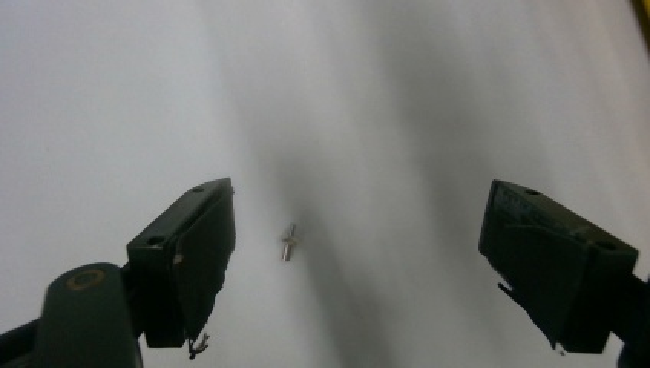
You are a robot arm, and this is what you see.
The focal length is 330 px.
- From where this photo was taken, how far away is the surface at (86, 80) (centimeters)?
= 14.6
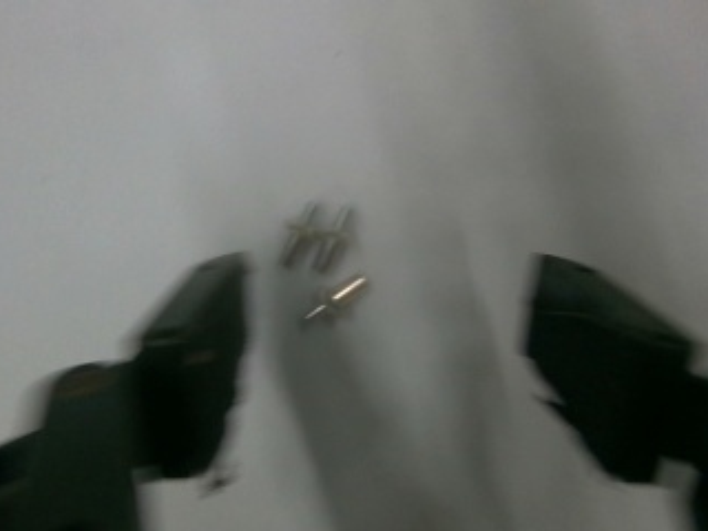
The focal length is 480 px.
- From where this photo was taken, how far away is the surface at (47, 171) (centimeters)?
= 11.8
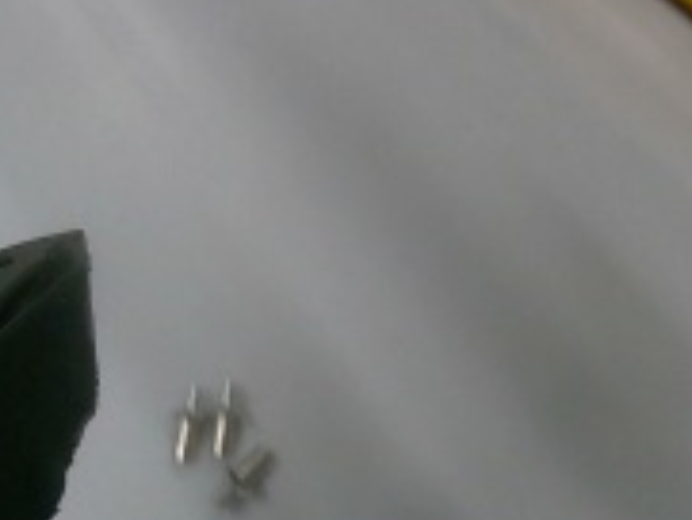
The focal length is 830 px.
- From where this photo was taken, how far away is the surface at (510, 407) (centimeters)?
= 20.5
